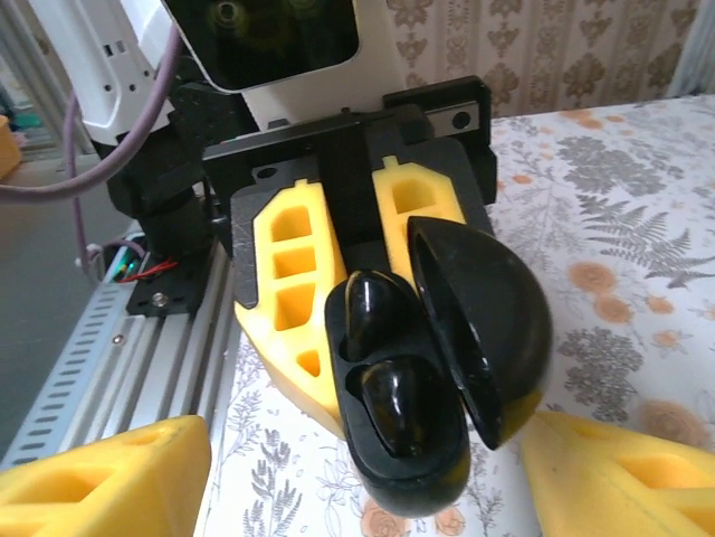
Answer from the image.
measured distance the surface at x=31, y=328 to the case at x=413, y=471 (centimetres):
48.5
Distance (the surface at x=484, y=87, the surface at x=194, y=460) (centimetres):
13.5
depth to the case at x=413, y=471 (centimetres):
6.6
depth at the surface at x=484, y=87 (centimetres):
14.3
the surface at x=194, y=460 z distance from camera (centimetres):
8.7
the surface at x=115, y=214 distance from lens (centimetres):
56.7
